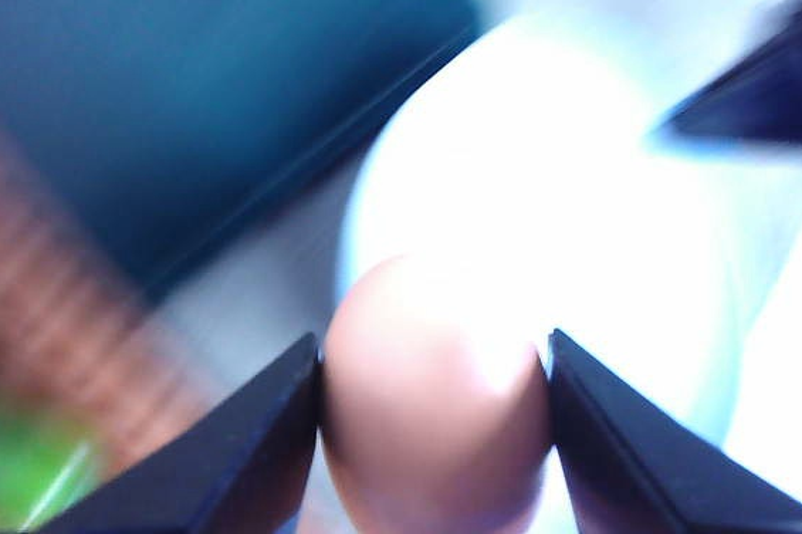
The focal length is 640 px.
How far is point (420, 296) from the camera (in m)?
0.12
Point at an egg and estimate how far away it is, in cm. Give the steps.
Location: (436, 428)
Endpoints: (324, 395), (547, 395)
Size in the image = 547 - 324 = 223 px
True size: about 3.9 cm
Depth = focal length * true size / size in the image = 640 * 3.9 / 223 = 11.2 cm
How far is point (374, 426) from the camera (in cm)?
10.6
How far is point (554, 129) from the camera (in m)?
0.33
